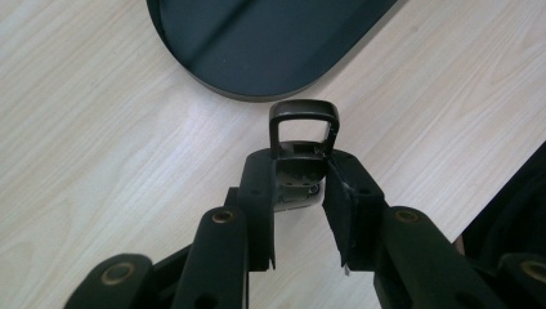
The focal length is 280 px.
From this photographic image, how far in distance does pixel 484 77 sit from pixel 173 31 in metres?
0.260

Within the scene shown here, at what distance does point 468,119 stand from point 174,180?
249mm

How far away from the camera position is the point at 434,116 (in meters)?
0.234

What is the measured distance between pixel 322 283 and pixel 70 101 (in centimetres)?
24.4

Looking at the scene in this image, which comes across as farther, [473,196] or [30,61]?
[473,196]

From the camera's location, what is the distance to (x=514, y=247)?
290mm

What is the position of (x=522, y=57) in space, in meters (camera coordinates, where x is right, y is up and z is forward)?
(0.214, 0.084, 0.239)

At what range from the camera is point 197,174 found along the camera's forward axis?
0.219 metres

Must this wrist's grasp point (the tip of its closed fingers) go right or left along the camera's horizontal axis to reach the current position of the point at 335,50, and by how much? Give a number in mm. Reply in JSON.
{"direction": "right", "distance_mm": 41}

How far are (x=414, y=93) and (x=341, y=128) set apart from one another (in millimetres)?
68

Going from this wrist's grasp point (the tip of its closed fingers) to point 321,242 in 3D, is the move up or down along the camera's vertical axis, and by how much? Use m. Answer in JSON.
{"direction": "down", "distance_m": 0.065}

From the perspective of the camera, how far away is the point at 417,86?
232 millimetres

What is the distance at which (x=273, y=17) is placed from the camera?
220mm

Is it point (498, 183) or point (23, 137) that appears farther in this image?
point (498, 183)

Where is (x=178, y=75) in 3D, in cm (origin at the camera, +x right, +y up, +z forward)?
(-7.3, 6.1, 21.5)

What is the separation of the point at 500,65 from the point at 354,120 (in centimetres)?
13.7

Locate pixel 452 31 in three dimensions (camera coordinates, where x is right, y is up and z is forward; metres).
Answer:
(0.151, 0.104, 0.233)

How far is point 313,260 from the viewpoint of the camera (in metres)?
0.228

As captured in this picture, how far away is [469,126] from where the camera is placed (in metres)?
0.236

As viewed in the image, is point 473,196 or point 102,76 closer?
point 102,76

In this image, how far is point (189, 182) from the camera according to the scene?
21.8 cm

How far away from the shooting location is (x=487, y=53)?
9.31 inches

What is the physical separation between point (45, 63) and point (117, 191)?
0.109 meters

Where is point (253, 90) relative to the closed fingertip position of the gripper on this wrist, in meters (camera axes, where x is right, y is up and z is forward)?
(-0.025, 0.058, 0.107)

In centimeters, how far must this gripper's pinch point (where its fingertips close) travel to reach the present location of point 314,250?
13.7
